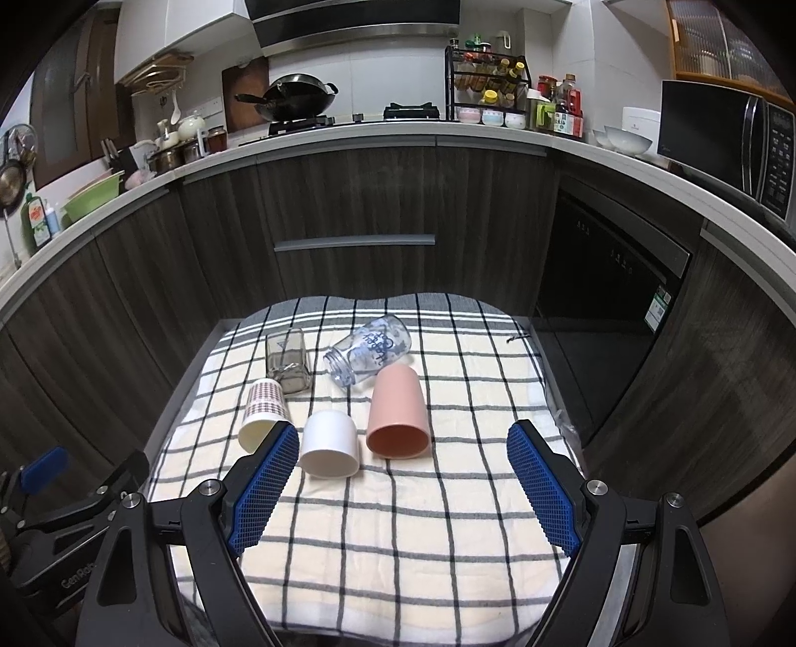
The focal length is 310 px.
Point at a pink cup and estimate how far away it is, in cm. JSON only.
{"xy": [398, 413], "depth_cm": 33.3}
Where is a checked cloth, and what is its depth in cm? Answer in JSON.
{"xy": [423, 538], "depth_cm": 28.4}
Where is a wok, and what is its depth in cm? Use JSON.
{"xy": [299, 97], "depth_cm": 81.8}
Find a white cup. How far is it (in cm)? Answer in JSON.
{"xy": [330, 444], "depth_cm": 30.8}
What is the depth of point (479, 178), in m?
0.868
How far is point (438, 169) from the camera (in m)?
0.858
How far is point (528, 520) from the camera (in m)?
0.287
